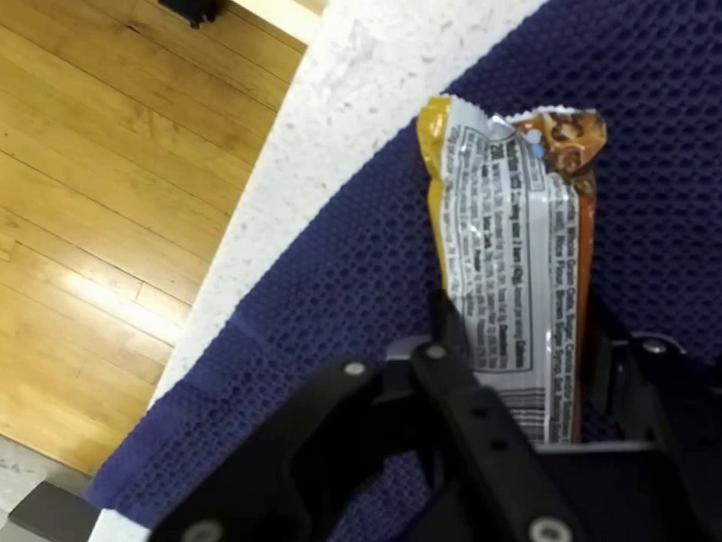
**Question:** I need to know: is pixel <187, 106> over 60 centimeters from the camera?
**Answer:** yes

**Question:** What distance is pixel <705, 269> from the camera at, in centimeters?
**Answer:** Maybe 16.5 centimeters.

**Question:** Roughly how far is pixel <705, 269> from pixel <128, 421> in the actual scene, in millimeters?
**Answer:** Looks like 1425 millimeters.

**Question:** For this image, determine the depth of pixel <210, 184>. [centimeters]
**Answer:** It's roughly 111.9 centimeters from the lens.

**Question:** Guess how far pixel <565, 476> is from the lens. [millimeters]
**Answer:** Maybe 87 millimeters.

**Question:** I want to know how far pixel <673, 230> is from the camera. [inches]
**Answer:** I'd say 6.4 inches.

